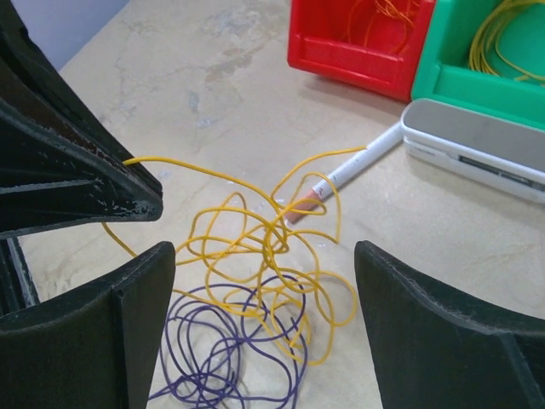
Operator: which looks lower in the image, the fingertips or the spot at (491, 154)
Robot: The fingertips
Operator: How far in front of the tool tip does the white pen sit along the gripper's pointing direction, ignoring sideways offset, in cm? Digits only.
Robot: 14
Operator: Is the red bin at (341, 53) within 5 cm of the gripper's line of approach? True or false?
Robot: False
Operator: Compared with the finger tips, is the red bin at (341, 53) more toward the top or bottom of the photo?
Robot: Top
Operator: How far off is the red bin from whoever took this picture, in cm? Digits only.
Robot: 30
